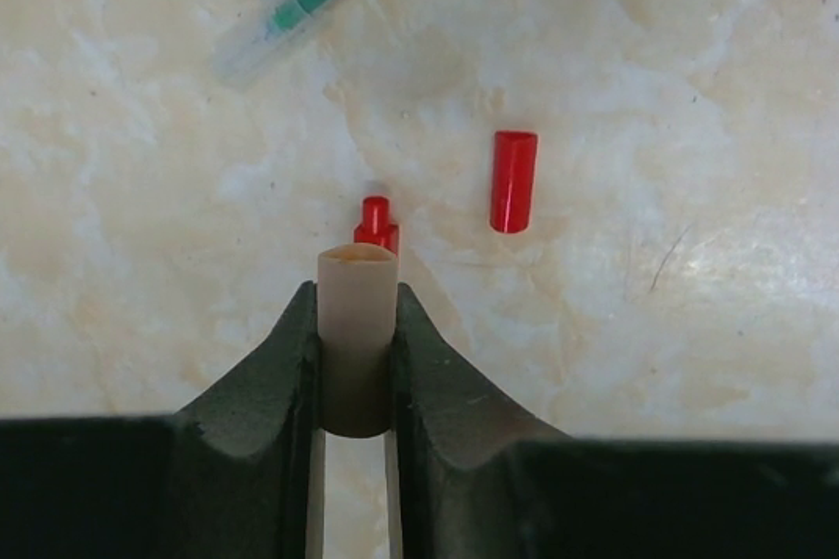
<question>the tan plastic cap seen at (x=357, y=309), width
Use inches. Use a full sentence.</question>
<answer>To grasp the tan plastic cap seen at (x=357, y=309), the gripper must open about 0.4 in.</answer>
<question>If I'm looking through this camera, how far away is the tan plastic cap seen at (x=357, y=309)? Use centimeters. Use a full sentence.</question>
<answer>The tan plastic cap seen at (x=357, y=309) has a depth from the camera of 10.7 cm.</answer>
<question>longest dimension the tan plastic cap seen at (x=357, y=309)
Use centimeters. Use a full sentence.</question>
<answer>The estimated length of the tan plastic cap seen at (x=357, y=309) is 3.3 cm.</answer>
